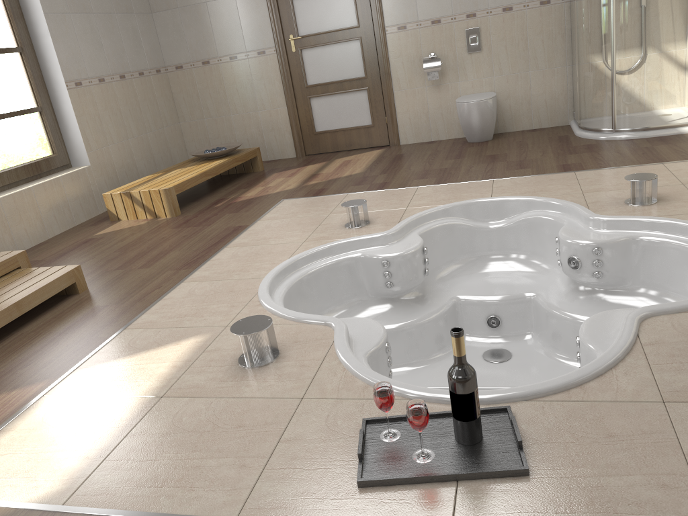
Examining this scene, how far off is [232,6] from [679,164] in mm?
4125

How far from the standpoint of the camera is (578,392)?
1631 mm

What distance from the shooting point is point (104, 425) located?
73.6 inches

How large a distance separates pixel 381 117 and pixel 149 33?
2.41 m

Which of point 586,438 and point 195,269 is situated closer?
point 586,438

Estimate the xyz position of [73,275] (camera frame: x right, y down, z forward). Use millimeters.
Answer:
(-1396, 92, 3076)

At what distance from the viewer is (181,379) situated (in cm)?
207

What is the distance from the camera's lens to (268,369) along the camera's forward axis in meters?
2.04

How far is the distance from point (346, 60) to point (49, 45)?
2506 millimetres

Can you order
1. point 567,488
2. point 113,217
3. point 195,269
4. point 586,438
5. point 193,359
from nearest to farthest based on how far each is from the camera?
point 567,488, point 586,438, point 193,359, point 195,269, point 113,217

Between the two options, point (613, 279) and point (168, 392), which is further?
point (613, 279)

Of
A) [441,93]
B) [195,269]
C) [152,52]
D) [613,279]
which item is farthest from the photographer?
[152,52]

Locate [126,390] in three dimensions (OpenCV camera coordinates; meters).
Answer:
(-0.75, 0.46, 2.06)

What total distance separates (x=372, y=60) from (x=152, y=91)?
2.15 metres

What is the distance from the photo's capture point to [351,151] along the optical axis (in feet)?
19.1

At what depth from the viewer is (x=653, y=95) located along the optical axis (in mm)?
4235

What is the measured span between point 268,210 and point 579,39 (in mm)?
2698

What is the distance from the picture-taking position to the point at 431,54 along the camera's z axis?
533 centimetres

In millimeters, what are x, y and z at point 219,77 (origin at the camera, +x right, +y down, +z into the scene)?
(-1239, -1794, 5924)

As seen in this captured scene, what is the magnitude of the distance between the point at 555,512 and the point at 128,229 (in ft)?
12.2

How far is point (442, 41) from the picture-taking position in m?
5.28

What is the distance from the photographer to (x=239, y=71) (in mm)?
5850

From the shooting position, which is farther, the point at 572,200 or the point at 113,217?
the point at 113,217
